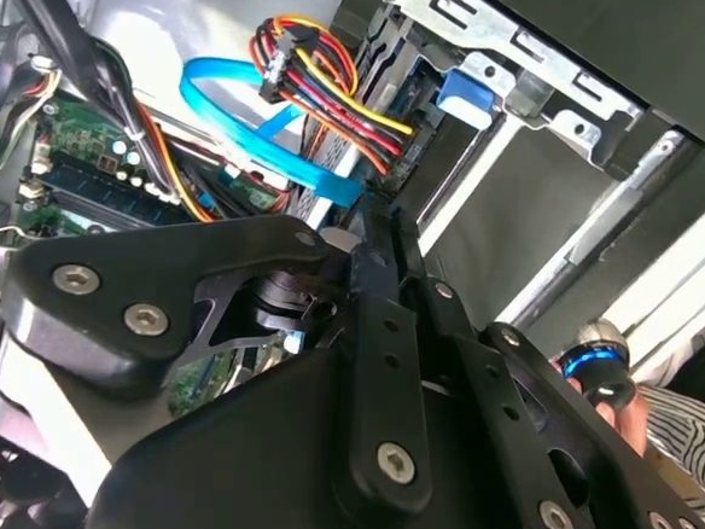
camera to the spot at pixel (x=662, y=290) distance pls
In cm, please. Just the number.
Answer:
39.8
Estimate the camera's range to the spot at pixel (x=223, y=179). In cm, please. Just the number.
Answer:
26.1
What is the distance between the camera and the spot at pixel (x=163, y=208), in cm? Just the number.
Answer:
29.9
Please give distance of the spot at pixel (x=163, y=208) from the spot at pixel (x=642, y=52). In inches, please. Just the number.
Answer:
10.4
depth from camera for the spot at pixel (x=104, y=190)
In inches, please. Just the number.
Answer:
11.2
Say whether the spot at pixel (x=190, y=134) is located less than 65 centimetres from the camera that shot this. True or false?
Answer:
true
